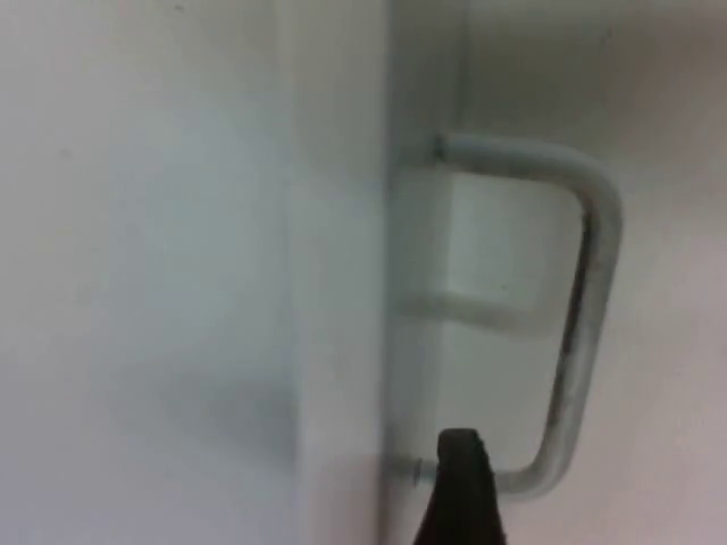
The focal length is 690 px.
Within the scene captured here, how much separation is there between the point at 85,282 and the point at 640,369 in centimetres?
14.9

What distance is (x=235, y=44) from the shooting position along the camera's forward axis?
0.156m

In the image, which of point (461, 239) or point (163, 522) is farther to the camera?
point (163, 522)

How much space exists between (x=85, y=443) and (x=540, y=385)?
0.497 feet

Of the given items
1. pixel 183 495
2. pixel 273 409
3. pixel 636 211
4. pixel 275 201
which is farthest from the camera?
pixel 183 495

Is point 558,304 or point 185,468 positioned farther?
point 185,468

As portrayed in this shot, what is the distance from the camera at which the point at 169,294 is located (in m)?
0.191

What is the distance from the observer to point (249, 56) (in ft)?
0.511

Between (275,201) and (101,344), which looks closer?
(275,201)

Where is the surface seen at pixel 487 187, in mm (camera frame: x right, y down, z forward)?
(25, -20, 146)

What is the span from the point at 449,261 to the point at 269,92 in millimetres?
55

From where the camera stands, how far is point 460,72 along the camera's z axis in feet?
0.461

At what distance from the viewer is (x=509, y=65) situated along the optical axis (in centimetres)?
13.7

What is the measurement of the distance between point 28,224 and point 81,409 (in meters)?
0.061

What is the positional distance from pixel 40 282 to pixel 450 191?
0.431ft

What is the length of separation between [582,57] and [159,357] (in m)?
0.137

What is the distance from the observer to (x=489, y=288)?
155 mm

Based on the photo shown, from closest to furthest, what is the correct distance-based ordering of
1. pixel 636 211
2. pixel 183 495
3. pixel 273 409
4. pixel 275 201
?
1. pixel 636 211
2. pixel 275 201
3. pixel 273 409
4. pixel 183 495

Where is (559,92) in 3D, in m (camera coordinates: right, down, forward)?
(0.037, -0.037, 0.135)

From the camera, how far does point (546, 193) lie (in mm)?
142

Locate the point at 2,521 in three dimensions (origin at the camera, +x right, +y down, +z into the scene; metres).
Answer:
(-0.139, 0.091, 0.268)

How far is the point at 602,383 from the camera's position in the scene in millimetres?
155

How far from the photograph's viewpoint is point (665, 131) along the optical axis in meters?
0.132
